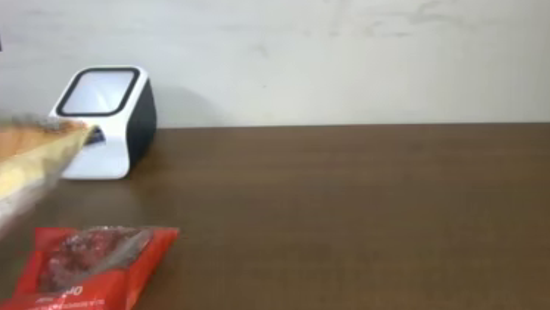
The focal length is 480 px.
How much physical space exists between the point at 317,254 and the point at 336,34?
0.299 meters

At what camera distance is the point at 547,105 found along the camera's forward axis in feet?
1.924

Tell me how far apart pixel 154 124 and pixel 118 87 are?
6.6cm

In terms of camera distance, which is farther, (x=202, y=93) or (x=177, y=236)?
(x=202, y=93)

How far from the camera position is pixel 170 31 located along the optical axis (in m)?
0.603

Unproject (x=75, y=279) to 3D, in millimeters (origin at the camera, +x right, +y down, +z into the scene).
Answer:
(-135, 86, 342)

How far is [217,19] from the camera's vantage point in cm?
58.9

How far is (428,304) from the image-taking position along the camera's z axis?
32.5 centimetres

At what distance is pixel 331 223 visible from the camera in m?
0.428

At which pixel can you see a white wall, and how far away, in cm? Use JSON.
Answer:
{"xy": [357, 9], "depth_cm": 56.5}

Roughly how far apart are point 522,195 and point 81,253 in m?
0.393

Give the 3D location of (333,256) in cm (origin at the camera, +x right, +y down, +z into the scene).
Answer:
(4.9, 8.3, 38.5)

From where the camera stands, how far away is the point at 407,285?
0.344 meters

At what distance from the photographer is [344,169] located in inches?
20.32

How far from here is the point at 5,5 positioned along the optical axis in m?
0.613

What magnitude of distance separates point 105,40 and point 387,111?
35.8cm

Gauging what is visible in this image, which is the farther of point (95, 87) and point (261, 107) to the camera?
point (261, 107)

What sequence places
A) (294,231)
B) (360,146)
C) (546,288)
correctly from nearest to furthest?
(546,288), (294,231), (360,146)

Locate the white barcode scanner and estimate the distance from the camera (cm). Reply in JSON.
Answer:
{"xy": [106, 101], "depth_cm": 54.4}
